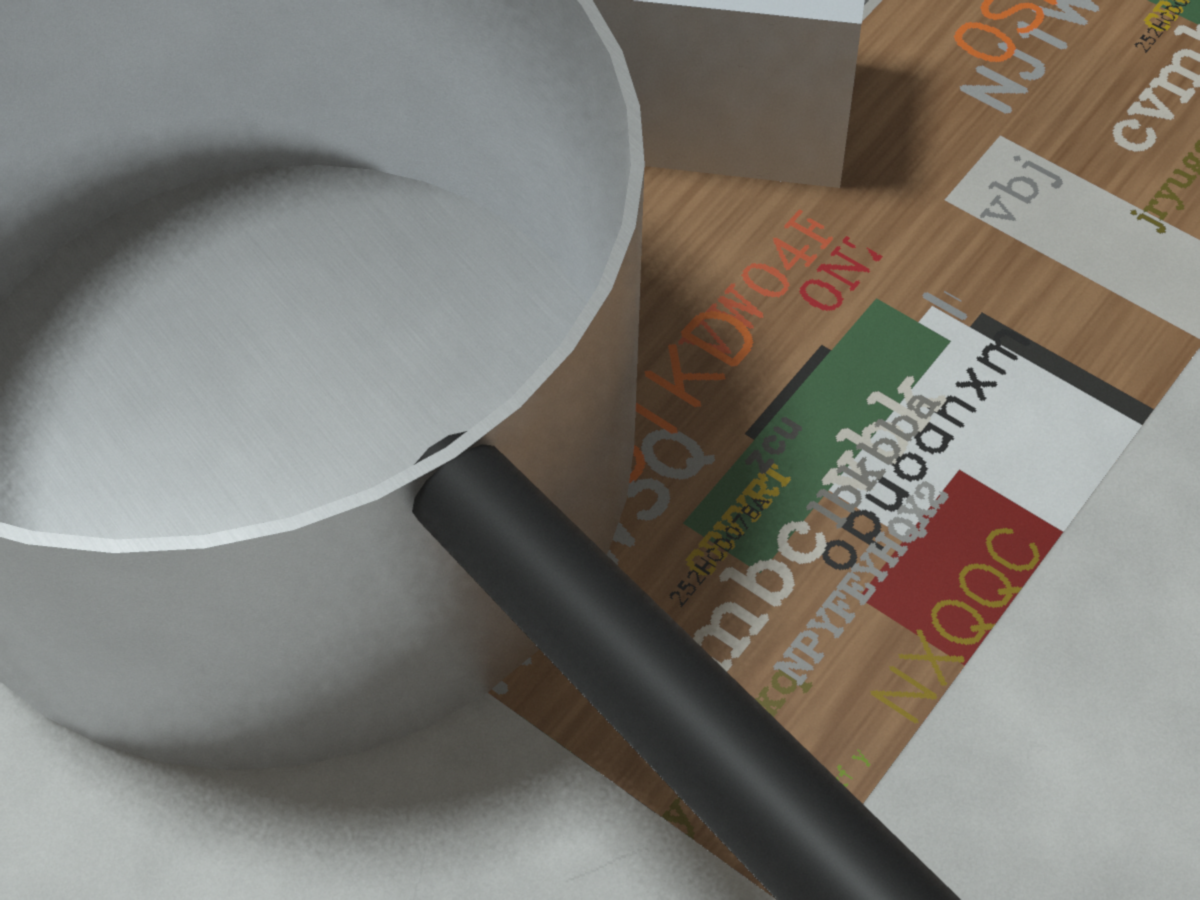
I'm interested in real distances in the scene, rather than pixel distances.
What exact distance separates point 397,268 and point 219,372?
0.059 metres

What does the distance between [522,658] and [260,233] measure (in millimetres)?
158

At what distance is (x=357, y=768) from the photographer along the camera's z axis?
0.463 m

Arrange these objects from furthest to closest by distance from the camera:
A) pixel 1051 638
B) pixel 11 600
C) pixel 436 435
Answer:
1. pixel 436 435
2. pixel 1051 638
3. pixel 11 600

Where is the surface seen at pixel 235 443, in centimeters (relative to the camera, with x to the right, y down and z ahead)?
(-9.9, -0.2, 50.9)

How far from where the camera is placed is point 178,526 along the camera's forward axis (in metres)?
0.496

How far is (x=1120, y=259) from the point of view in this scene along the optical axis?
0.541 meters

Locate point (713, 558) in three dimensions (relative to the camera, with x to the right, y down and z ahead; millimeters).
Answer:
(30, 28, 492)

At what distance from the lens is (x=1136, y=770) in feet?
1.504

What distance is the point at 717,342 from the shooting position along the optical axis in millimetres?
529

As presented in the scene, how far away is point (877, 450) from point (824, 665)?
2.61 inches

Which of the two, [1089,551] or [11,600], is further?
[1089,551]

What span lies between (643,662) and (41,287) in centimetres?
27.6

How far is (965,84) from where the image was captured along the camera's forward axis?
0.578 metres

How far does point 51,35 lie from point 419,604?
7.64 inches

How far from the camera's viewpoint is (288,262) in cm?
54.2

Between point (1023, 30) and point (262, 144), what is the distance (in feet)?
0.782

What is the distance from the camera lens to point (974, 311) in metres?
0.532

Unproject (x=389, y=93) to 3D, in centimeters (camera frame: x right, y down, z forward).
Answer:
(-5.9, -10.0, 53.0)

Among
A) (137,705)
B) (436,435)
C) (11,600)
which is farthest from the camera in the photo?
(436,435)

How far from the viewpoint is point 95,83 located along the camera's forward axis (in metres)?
0.514

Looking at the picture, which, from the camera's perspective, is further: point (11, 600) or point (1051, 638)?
point (1051, 638)

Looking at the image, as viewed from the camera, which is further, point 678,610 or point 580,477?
point 678,610
